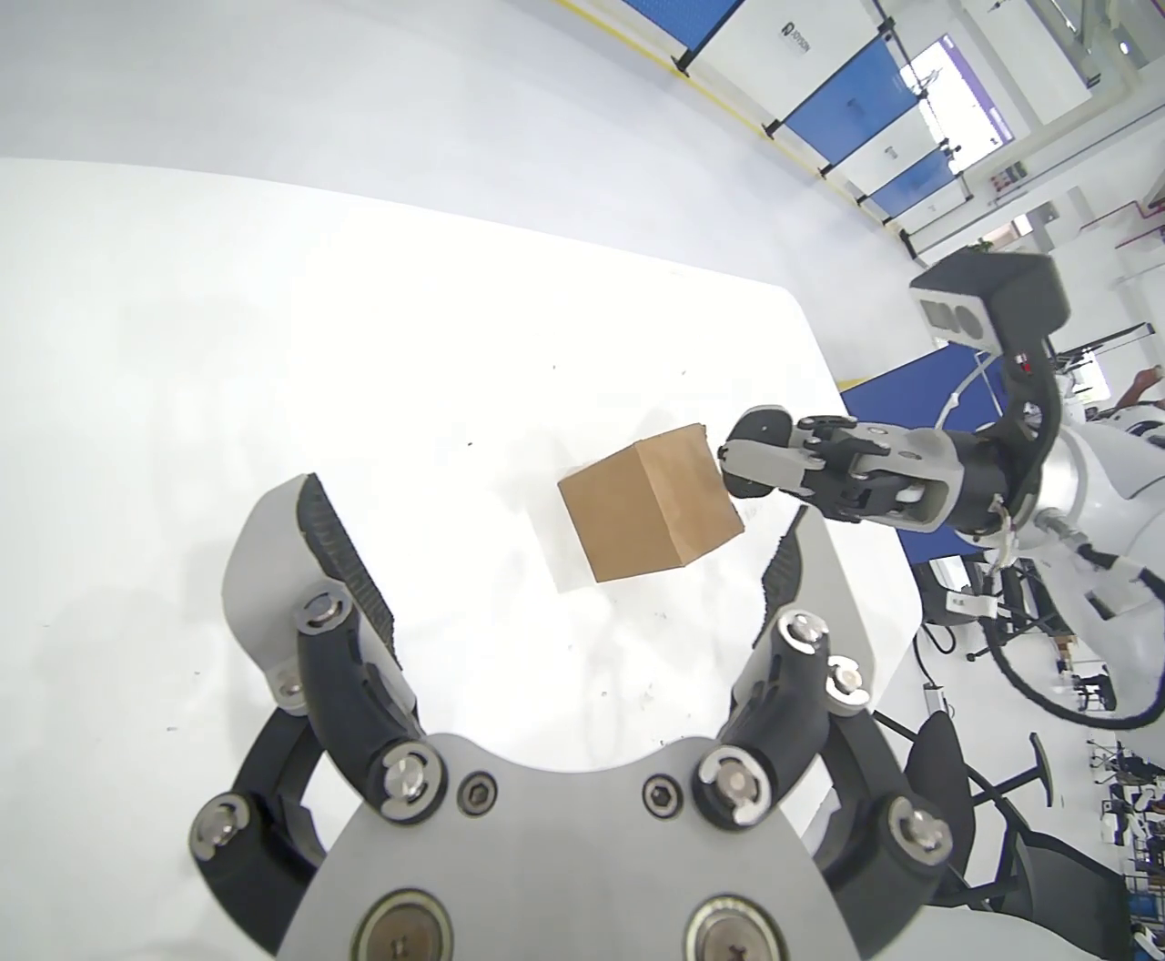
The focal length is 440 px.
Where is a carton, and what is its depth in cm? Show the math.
Pixel: (645, 512)
Endpoints: (627, 447), (675, 568)
Size in the image = √((675 − 627)² + (568 − 447)²) = 130 px
Actual size ≈ 7.9 cm
Depth = focal length × actual size / size in the image = 440 × 7.9 / 130 = 26.7 cm
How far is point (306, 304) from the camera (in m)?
0.250
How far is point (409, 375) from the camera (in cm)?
27.7
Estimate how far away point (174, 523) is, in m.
0.188
